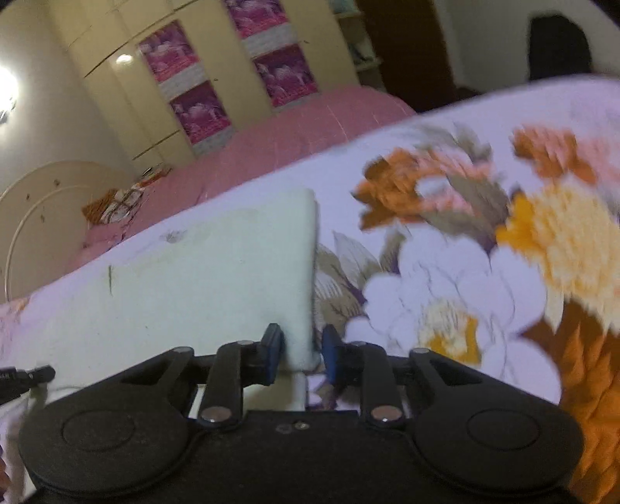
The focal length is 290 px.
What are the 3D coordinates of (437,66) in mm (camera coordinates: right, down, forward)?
(1343, -2057, 2207)

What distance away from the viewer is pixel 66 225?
4.249ft

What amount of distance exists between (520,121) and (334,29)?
7.303ft

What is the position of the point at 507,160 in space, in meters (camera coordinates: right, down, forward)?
(0.173, -0.092, 0.191)

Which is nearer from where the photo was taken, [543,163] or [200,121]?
[543,163]

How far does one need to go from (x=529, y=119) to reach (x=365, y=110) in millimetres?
1101

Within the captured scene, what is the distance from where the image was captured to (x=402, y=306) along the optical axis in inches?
5.93

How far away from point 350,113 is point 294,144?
326 millimetres

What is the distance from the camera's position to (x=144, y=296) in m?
0.264

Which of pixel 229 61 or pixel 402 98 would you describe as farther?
pixel 402 98

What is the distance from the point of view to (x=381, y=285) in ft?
0.544

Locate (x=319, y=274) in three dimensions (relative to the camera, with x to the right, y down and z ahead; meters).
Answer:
(0.009, 0.004, 0.194)

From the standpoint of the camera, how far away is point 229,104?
2011 millimetres

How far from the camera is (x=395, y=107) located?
1095 millimetres

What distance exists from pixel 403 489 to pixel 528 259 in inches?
5.96

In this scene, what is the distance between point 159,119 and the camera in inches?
77.24

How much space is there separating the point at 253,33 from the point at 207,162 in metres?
1.135

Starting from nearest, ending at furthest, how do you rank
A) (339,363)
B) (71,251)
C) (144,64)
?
1. (339,363)
2. (71,251)
3. (144,64)

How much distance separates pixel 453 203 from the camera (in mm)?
185

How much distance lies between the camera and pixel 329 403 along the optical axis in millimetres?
128

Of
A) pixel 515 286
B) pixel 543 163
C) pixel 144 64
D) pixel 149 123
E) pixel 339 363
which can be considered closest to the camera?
pixel 339 363

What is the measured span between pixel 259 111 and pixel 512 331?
241.7 cm

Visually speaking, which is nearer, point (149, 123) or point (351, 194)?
point (351, 194)
